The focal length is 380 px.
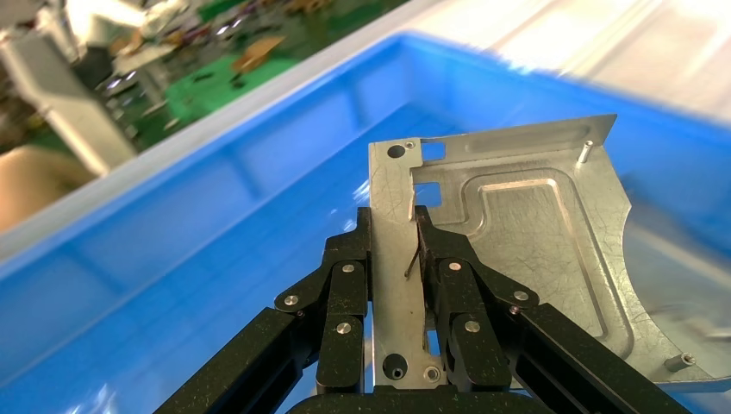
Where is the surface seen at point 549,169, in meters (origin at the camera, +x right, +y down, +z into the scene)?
(0.094, -0.022, 0.192)

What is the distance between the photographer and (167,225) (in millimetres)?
312

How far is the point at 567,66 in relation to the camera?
0.45 metres

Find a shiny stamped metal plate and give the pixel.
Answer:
(517, 249)

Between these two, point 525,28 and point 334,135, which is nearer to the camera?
point 334,135

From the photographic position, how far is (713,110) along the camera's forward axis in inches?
14.03

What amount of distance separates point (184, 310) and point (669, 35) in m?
0.61

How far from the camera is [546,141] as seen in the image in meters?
0.19

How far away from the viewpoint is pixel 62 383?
278 millimetres

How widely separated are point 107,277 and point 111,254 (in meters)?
0.02

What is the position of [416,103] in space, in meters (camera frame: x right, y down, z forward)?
(0.058, -0.124, 0.431)

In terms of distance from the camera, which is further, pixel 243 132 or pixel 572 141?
pixel 243 132

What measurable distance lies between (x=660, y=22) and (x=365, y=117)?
406 mm

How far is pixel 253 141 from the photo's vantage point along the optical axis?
1.086 ft

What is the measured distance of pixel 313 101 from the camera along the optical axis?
35.4 centimetres

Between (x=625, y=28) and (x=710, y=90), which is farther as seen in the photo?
(x=625, y=28)

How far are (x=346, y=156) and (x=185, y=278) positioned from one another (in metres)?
0.19

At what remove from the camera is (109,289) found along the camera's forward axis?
304 millimetres
